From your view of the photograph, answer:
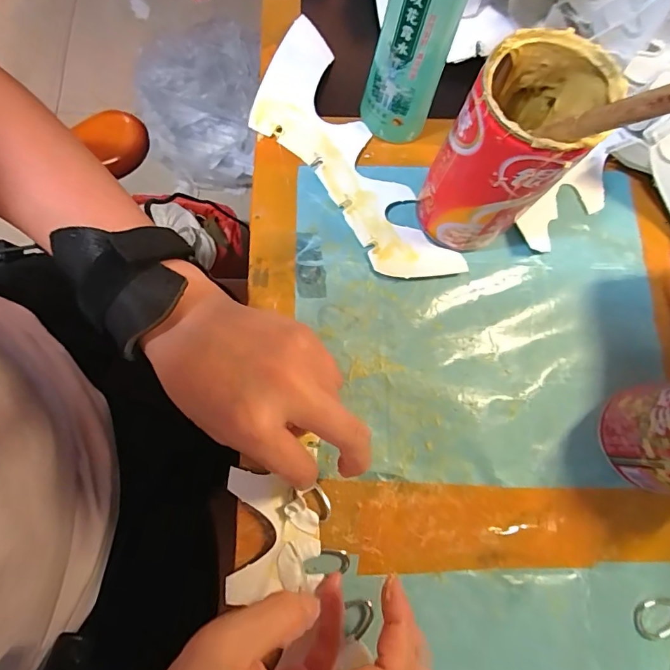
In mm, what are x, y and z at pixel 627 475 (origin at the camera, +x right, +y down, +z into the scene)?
(176, 85, 284)

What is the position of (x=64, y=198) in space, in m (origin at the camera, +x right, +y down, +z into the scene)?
(-0.151, -0.076, 0.238)

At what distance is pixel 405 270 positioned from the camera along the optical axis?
303 millimetres

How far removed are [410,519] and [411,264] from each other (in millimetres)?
162

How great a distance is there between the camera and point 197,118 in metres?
1.011

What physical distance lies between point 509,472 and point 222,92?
103.0 centimetres

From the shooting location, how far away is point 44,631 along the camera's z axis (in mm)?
289

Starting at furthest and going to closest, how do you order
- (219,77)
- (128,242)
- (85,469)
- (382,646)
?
(219,77) > (85,469) > (128,242) > (382,646)

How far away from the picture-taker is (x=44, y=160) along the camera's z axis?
0.768 ft

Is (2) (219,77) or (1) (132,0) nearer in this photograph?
(2) (219,77)

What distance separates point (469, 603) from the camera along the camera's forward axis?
0.270 m

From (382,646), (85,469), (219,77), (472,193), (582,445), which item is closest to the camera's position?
(382,646)

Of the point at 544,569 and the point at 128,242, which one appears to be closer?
the point at 128,242

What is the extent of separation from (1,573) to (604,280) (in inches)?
16.36

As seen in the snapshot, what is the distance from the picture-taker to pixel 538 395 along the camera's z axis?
0.976ft

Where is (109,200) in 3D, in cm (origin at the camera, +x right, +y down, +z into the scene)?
(-13.0, -7.7, 24.8)

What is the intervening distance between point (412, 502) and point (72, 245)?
0.812 ft

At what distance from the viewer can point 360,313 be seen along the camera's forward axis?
30.6 cm

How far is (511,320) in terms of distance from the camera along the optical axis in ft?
1.016

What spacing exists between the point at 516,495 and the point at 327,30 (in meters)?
0.380

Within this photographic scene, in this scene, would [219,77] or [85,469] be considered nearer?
[85,469]

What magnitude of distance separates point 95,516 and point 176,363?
0.633 ft

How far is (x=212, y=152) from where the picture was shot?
3.399 feet
